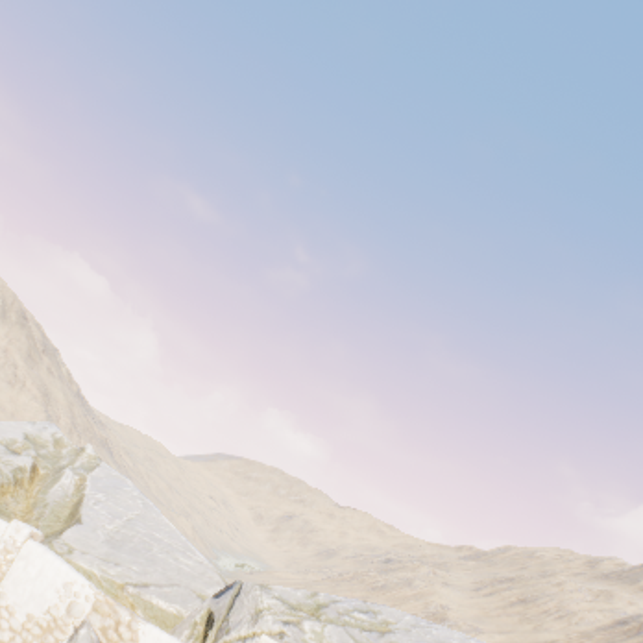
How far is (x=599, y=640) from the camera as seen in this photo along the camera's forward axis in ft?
181

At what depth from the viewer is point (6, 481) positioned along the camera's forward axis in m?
19.9

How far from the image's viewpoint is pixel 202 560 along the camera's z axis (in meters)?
17.2

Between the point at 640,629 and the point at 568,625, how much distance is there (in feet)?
41.0

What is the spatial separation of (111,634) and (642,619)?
74892mm

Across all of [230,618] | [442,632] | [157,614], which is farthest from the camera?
[442,632]

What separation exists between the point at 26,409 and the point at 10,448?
53.7 metres

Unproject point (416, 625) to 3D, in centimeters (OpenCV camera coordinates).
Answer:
(250, 812, 1488)

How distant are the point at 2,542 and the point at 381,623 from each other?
31.0ft

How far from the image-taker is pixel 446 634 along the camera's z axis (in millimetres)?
14965

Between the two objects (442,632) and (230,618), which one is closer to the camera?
(230,618)

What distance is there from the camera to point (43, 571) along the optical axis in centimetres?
1188

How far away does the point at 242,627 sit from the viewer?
11.6 m

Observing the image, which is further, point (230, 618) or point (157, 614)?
point (157, 614)

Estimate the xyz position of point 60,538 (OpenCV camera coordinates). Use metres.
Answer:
(-7.66, 6.39, 15.76)

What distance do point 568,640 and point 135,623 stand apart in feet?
196

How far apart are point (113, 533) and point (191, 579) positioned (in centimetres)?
343

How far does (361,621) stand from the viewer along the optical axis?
1359 cm

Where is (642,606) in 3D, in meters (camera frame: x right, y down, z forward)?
(42.17, 38.48, 78.08)

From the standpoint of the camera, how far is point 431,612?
69225 mm

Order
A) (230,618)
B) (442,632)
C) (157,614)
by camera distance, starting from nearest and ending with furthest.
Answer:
(230,618) → (157,614) → (442,632)

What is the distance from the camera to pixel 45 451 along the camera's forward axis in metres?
25.8
